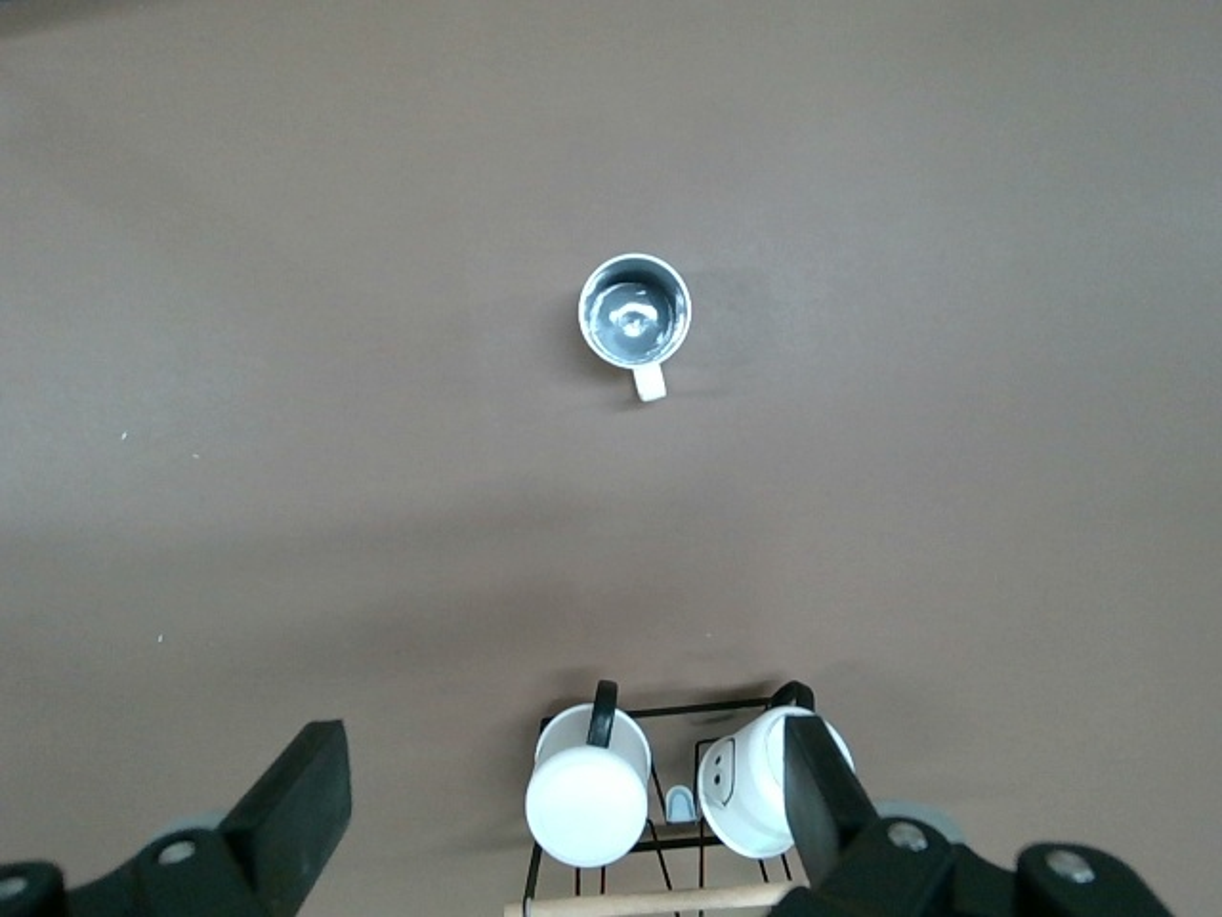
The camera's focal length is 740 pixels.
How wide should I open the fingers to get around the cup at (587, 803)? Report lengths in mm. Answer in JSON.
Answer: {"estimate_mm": 82}
